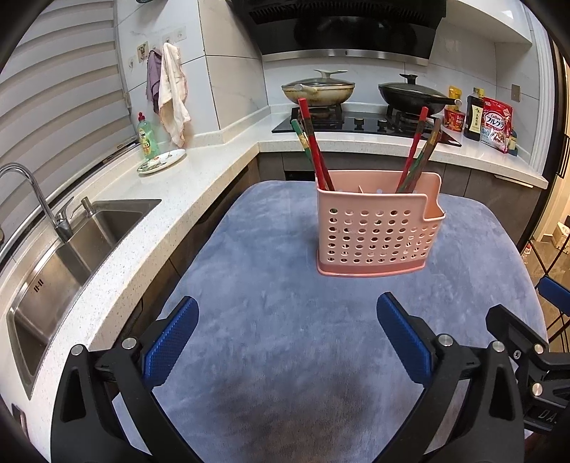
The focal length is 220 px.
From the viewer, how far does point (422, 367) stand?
2.27 inches

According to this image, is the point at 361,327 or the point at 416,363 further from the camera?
the point at 361,327

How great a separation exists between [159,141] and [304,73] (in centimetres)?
83.4

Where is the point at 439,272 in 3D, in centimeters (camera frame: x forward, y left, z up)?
(29.9, -25.9, -6.9)

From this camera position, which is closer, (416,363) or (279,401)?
(416,363)

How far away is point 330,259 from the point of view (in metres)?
0.316

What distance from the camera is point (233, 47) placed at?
673 mm

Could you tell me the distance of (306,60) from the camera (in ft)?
3.022

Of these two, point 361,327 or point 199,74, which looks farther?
point 199,74

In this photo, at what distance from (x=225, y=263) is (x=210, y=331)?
0.421ft

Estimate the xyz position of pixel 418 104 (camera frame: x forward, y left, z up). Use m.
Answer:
(0.630, -0.512, 0.491)

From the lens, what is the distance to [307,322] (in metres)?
0.273

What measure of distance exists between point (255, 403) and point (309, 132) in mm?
302

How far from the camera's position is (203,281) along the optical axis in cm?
34.1

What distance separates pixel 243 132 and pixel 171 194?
1.680ft

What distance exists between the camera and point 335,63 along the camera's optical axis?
90.0cm

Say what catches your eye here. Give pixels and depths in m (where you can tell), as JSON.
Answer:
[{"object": "soap bottle", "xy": [147, 137], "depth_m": 0.739}, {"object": "blue-grey cloth-covered table", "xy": [271, 321], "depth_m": 0.278}, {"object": "steel sink", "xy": [64, 256]}, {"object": "pink perforated utensil holder", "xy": [378, 228], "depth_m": 0.260}]

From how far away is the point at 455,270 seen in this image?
0.962 feet
